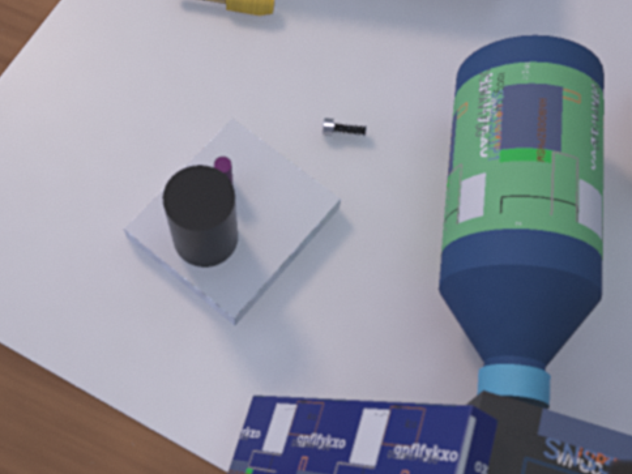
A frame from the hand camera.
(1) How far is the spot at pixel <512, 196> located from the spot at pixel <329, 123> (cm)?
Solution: 11.5
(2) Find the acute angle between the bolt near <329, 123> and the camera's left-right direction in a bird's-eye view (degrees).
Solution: 6
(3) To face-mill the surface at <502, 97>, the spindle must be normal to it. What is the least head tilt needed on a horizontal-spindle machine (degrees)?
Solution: 56
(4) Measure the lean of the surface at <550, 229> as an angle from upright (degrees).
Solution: 86
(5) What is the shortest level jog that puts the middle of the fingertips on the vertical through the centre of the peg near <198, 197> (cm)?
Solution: 14.8
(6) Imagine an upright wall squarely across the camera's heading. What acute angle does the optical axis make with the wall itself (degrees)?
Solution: 23
